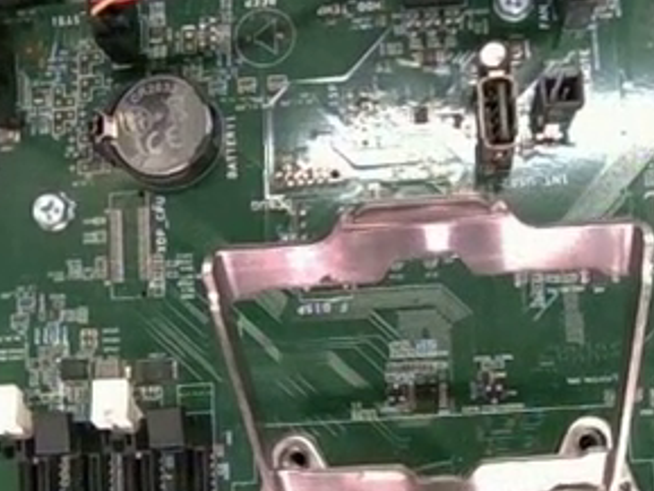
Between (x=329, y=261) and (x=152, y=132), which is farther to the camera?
(x=152, y=132)

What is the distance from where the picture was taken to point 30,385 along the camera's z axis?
0.586 feet

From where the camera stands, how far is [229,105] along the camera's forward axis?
7.27 inches

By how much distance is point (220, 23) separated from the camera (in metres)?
0.19

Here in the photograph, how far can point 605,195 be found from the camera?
0.17 metres

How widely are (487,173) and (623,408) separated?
0.05 m

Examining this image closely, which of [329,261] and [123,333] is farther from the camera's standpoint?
[123,333]

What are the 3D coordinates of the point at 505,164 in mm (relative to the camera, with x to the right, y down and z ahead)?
(34, -15, 172)

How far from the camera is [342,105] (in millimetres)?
182

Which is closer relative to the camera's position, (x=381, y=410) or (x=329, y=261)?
(x=329, y=261)

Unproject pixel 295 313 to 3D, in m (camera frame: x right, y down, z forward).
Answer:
(-0.006, 0.013, 0.175)

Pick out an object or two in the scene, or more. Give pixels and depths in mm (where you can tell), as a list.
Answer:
- circuit board (345, 80): 183 mm
- thin silver windowed cpu cover (569, 247)

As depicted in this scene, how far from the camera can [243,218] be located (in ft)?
0.59

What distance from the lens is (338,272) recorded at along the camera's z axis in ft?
0.41

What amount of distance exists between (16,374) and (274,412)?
5.2cm

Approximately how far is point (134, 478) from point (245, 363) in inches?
1.18

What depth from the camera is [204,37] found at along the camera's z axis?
0.617ft
